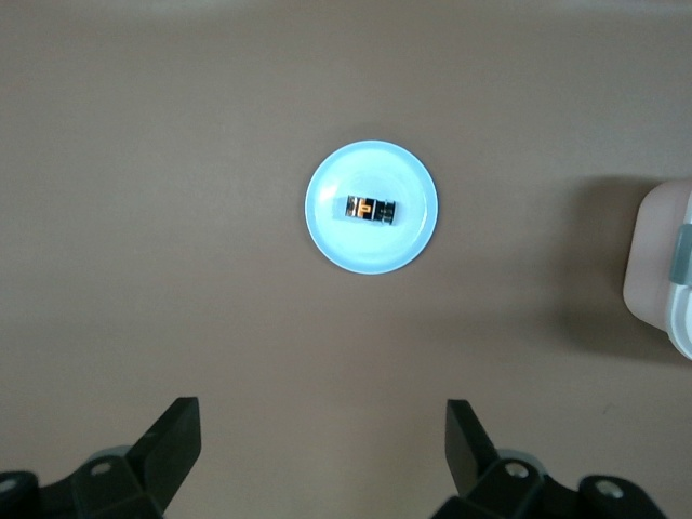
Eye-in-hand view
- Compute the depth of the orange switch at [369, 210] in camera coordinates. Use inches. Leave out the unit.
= 22.5
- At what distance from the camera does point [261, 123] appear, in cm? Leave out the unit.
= 59.8
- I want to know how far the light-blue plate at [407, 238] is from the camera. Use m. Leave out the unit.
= 0.598
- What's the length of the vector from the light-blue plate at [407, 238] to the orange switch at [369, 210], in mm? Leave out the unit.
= 71
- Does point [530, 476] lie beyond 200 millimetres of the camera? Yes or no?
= no
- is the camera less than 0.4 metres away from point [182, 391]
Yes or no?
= no
